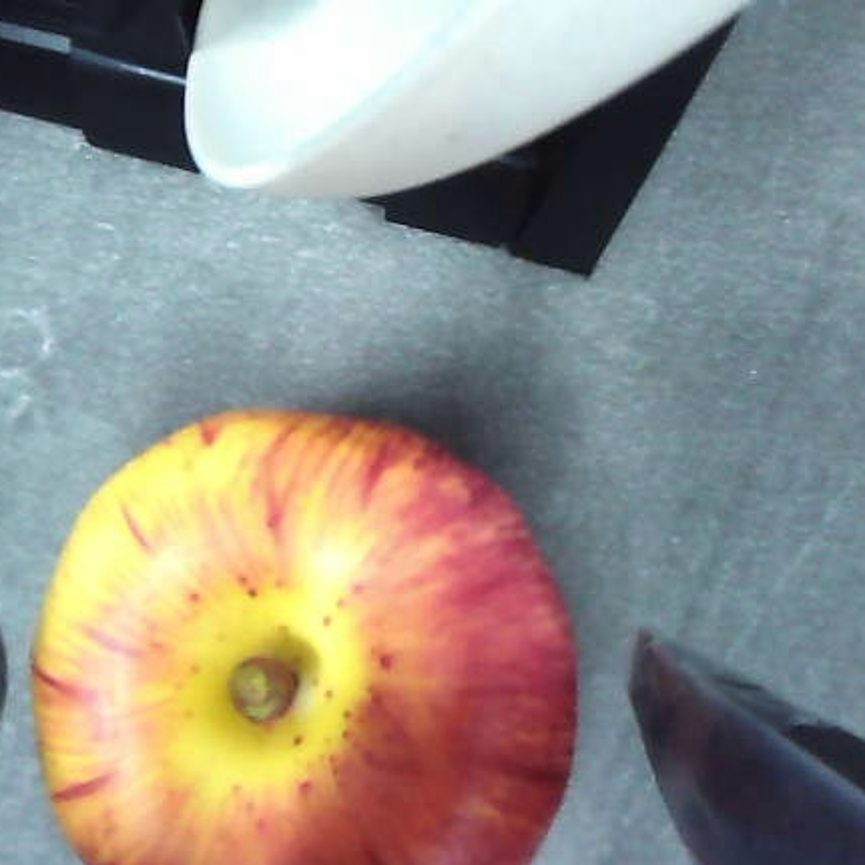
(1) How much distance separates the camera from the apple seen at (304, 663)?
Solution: Maybe 10.3cm.
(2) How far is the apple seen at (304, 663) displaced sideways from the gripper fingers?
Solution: Maybe 0.2cm to the left.
